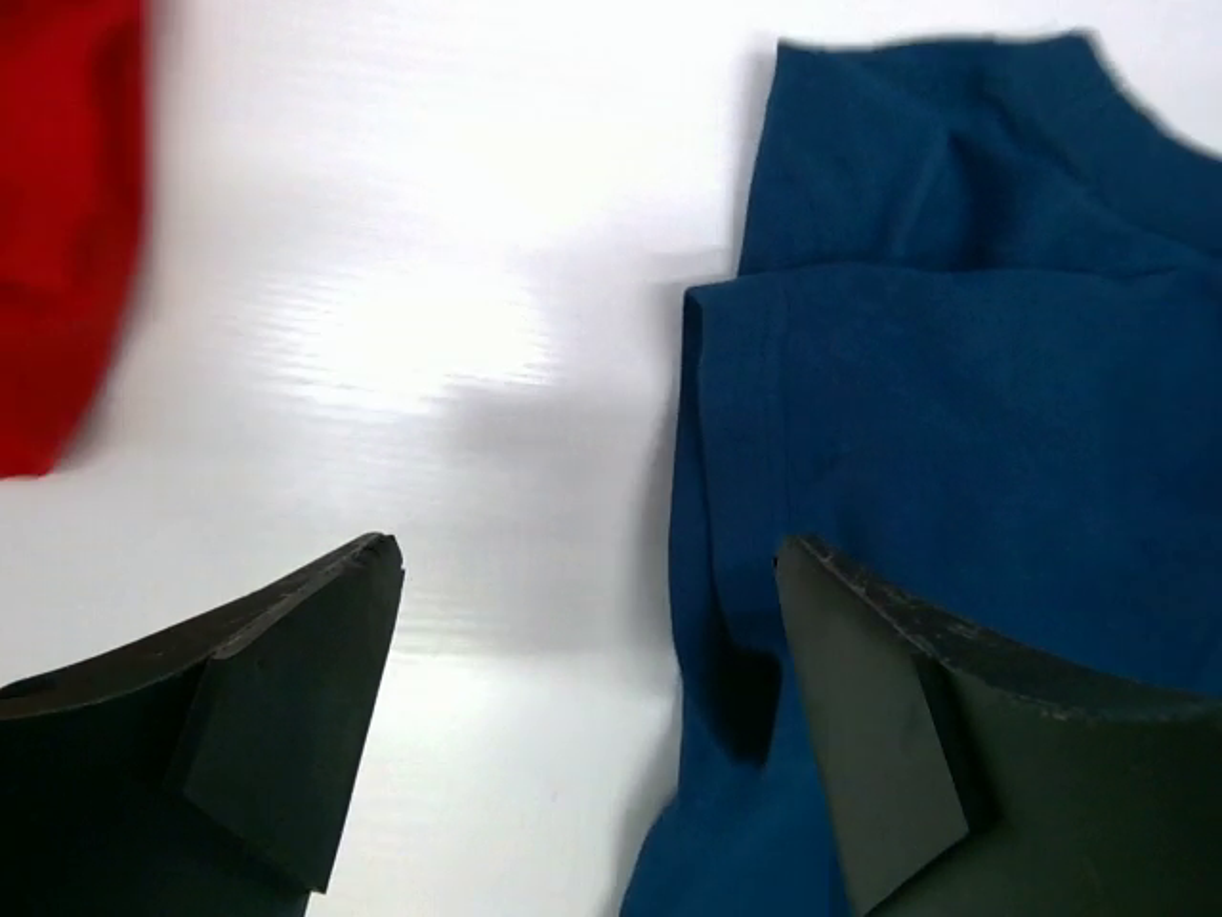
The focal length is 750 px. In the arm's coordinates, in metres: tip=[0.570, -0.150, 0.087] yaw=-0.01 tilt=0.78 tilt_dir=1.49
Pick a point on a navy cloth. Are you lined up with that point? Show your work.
Navy cloth: at (951, 371)
Where the gripper would land if lowered vertically: (582, 502)
Offset right in the picture ≈ 0.099 m
Offset up in the picture ≈ 0.035 m
Picture right, in the arm's axes = (cos(yaw), sin(yaw)) = (cos(-0.01), sin(-0.01)) = (1.000, -0.010)
Picture up, in the arm's axes = (-sin(yaw), cos(yaw)) = (0.010, 1.000)
Move = offset right × picture right + offset up × picture up = 0.099 × (1.000, -0.010) + 0.035 × (0.010, 1.000) = (0.099, 0.034) m
Goal = tip + move = (0.570, -0.150) + (0.099, 0.034) = (0.669, -0.116) m
Length of the move = √(0.099² + 0.034²) = 0.105 m
Lined up (within 0.02 m)? 0.105 ≥ 0.02, so no
